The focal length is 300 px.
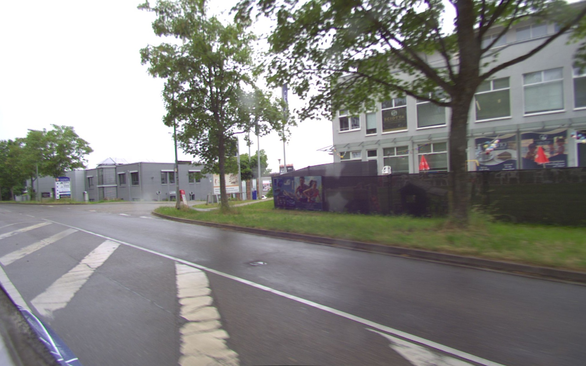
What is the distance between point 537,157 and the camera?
17799 mm

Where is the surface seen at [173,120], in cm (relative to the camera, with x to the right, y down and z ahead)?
(-597, -311, 1577)

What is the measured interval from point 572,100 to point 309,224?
18.3 m

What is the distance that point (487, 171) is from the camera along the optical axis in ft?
61.2

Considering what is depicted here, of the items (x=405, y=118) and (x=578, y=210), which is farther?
(x=405, y=118)

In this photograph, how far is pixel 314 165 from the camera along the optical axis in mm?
20596

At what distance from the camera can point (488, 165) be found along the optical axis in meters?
19.5

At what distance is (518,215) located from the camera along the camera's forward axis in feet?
33.5

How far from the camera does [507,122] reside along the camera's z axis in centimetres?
1889

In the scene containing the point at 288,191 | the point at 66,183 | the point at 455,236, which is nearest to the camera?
the point at 455,236

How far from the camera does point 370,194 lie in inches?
539

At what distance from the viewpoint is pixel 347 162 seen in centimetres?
2311

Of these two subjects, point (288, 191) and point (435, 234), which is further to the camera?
point (288, 191)

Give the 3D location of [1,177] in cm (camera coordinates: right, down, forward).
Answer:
(-4364, -74, 4637)

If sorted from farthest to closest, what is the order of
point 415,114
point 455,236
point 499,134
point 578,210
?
1. point 415,114
2. point 499,134
3. point 578,210
4. point 455,236

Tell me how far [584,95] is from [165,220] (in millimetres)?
23658

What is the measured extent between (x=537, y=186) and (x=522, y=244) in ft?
19.1

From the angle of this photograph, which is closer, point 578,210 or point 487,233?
point 487,233

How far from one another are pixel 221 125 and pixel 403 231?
9.68 metres

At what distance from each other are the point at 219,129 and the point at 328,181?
5792 mm

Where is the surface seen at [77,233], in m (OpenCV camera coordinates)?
(-6.89, 1.63, 9.95)

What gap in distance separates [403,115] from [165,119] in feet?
54.2

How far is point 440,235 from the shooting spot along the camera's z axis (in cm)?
662
